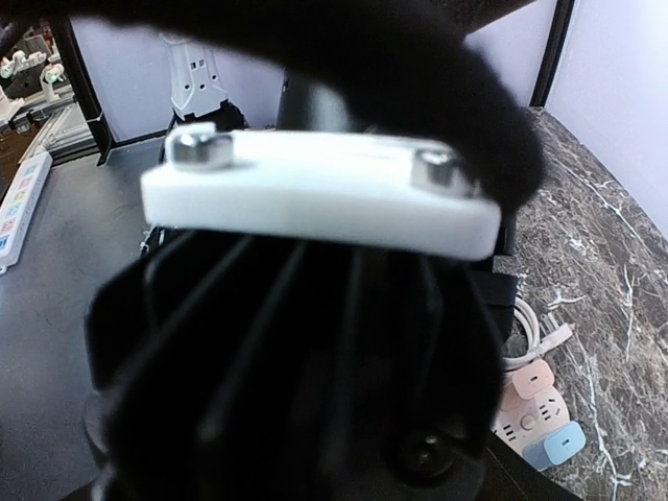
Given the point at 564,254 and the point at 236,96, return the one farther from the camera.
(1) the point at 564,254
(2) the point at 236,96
2

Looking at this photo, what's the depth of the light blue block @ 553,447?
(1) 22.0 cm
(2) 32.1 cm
1

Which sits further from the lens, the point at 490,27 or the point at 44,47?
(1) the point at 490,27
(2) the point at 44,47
2

